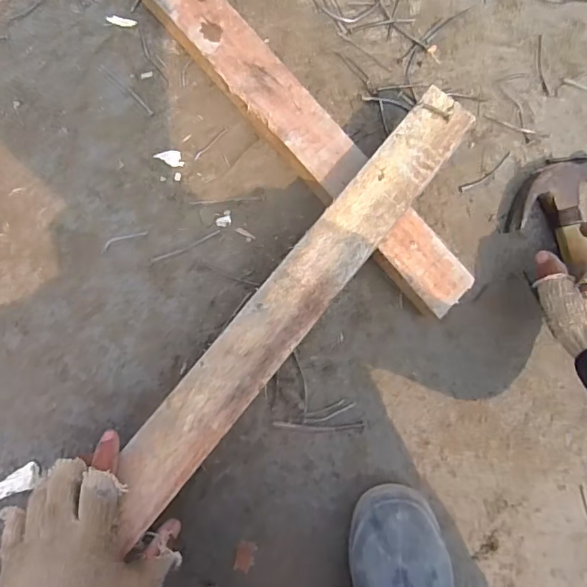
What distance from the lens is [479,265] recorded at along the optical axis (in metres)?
0.560

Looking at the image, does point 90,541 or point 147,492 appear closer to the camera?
point 90,541

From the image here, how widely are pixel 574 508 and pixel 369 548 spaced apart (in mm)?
256

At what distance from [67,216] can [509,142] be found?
1.634 ft

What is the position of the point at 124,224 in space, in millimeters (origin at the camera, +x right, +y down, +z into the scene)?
(-178, -72, 493)

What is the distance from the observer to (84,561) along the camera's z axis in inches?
13.43

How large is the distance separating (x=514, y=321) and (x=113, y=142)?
0.482 metres

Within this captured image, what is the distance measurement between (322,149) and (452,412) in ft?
1.044

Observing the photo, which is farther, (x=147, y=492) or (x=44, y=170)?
(x=44, y=170)

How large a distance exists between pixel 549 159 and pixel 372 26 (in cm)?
25.6

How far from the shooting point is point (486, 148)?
56.4cm

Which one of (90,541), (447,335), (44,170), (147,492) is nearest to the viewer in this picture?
(90,541)

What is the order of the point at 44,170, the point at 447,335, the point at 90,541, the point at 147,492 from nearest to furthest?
1. the point at 90,541
2. the point at 147,492
3. the point at 44,170
4. the point at 447,335

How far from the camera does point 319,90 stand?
528mm

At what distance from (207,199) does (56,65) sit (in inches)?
8.40

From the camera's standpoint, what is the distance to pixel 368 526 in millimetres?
497

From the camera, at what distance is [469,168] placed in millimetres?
560

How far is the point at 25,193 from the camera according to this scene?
478 millimetres

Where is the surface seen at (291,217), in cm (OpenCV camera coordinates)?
(-0.3, -8.3, 52.0)

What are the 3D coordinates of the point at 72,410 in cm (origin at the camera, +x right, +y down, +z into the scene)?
(-22.5, 11.8, 48.0)

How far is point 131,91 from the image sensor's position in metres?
0.495

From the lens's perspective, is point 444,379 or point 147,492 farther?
point 444,379

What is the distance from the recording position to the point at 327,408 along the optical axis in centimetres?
52.5
